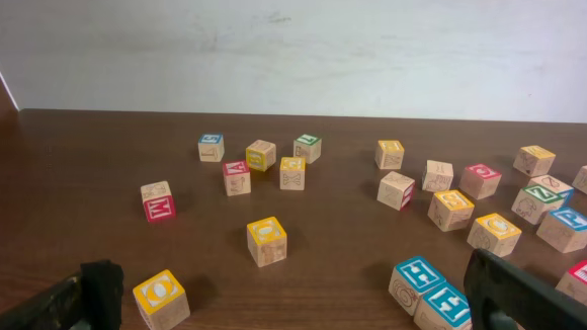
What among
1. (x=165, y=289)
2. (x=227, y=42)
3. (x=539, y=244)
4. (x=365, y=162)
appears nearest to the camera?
(x=165, y=289)

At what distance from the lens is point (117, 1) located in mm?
538

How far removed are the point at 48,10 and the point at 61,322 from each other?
2.240 feet

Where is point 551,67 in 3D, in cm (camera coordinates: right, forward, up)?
(44.7, 57.6, 17.0)

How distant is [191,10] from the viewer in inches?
21.34

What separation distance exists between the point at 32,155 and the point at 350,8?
557 millimetres

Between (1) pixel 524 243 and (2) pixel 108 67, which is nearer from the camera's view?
(1) pixel 524 243

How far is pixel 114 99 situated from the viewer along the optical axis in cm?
63.2

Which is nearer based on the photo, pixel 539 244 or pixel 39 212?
pixel 539 244

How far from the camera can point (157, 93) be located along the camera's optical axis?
0.62 metres

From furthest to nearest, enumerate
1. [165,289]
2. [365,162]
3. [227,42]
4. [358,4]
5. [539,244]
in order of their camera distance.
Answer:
[227,42], [358,4], [365,162], [539,244], [165,289]

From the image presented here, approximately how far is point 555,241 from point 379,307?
0.693 ft

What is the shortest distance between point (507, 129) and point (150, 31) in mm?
659

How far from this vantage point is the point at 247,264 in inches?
12.65

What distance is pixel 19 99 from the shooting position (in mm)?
638

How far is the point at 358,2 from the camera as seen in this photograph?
0.53m

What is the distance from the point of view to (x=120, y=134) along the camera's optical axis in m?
0.56

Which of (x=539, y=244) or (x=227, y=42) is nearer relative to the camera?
(x=539, y=244)

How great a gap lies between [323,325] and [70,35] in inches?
24.94

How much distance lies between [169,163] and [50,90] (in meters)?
0.36

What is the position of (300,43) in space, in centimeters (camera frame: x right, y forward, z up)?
(1.1, 56.5, 21.1)

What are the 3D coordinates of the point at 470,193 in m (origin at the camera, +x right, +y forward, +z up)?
(0.224, 0.422, -0.036)

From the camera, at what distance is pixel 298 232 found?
0.36m
